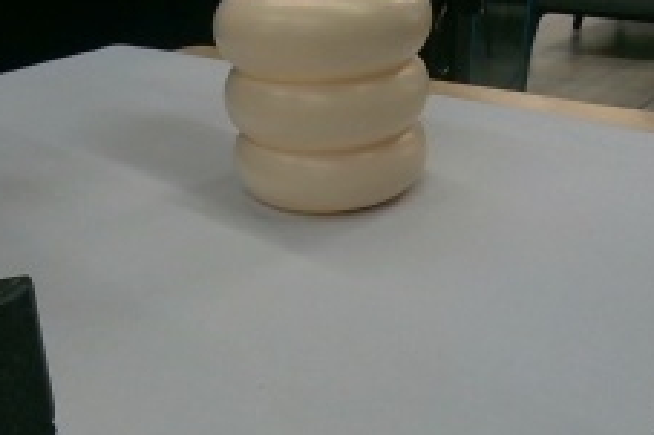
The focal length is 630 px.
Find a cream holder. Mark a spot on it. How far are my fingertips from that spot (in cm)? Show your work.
Where the fingertips would meet: pixel (362, 344), depth ~ 11.2 cm
Cream holder: pixel (329, 76), depth ~ 27.4 cm
Ahead = object depth - fingertip depth = 27.4 - 11.2 = 16.2 cm
Right of the fingertips ~ -0.1 cm
Down from the fingertips ~ -10.8 cm
Straight-line distance = sqrt(ahead**2 + right**2 + down**2) = sqrt(16.2**2 + (-0.1)**2 + (-10.8)**2) = 19.5 cm
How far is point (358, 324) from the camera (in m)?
0.237
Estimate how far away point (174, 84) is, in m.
0.541
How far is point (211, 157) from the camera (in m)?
0.390
